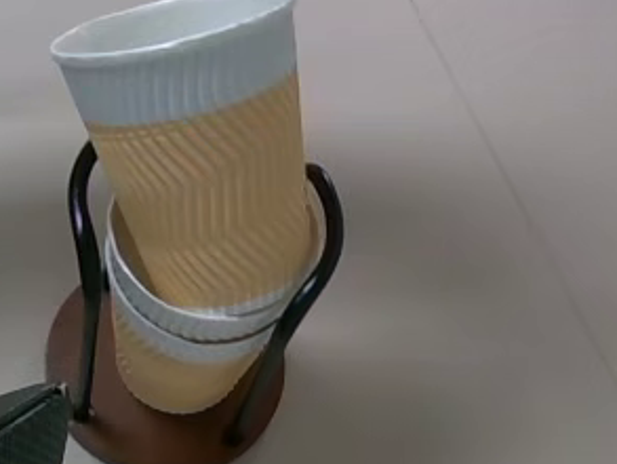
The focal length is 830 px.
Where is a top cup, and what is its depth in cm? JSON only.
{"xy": [184, 85], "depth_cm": 21.1}
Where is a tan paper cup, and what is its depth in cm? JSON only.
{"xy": [173, 374], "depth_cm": 29.2}
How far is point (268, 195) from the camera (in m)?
0.243
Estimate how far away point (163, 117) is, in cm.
21.7
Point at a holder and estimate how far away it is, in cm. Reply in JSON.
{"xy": [131, 437], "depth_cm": 34.1}
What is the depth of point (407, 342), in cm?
40.0
